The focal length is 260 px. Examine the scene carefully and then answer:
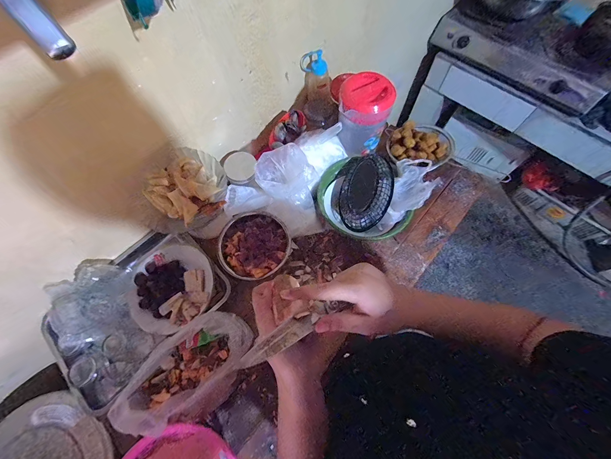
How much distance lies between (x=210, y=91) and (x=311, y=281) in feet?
1.620

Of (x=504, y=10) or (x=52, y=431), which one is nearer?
(x=52, y=431)

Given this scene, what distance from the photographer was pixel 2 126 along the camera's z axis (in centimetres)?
38.5

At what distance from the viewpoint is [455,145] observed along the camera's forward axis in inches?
63.76

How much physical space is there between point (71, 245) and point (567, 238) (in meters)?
2.251

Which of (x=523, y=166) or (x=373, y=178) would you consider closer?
(x=373, y=178)

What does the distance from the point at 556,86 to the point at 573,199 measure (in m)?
0.664

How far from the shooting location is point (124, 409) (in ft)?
1.584

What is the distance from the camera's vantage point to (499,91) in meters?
1.174

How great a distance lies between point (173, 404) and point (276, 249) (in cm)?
35.1

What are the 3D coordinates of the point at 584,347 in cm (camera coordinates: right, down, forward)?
(169.2, 71.6, 158.9)

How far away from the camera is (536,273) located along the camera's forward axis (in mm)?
1468

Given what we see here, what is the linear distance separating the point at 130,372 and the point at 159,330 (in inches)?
4.03

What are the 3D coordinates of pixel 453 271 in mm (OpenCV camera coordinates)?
(806, 227, 1427)

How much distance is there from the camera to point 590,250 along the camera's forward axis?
1.501 meters

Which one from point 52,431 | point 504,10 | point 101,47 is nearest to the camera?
point 101,47

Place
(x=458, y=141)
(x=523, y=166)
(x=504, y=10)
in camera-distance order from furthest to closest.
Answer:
(x=458, y=141), (x=523, y=166), (x=504, y=10)

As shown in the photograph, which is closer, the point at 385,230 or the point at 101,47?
the point at 101,47

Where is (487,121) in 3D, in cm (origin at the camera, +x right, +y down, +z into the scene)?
(92.3, -54.5, 132.7)

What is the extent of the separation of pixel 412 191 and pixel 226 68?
20.35 inches

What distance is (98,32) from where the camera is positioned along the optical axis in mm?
392

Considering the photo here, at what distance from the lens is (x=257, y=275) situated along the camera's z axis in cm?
58.5

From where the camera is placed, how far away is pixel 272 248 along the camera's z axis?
61.6 cm
